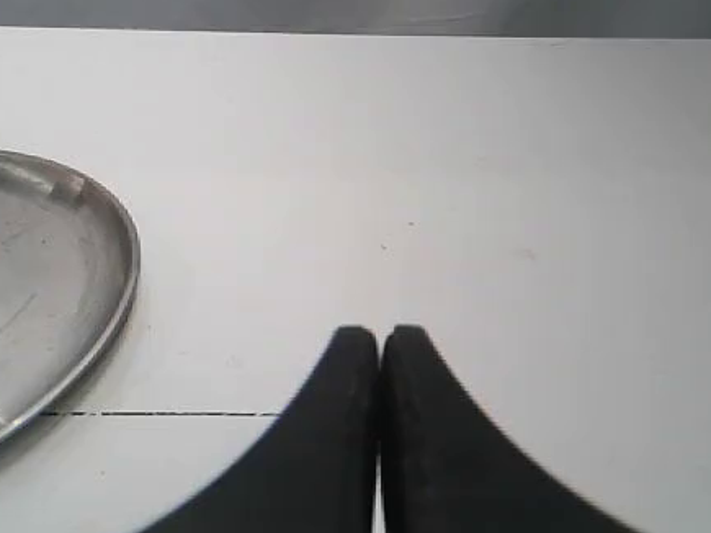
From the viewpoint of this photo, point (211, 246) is 45 cm away.
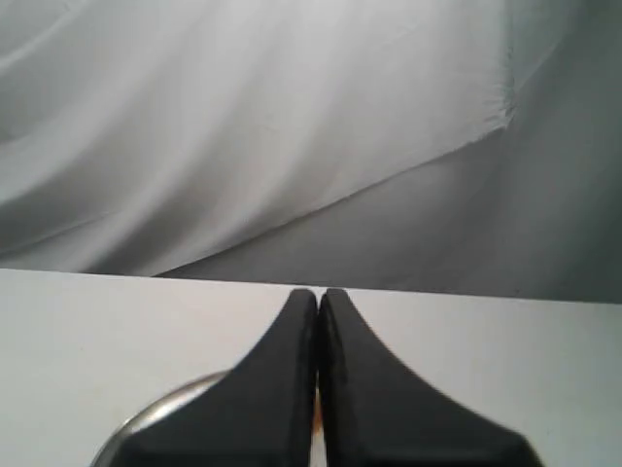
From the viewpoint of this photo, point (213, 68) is 97 cm away.
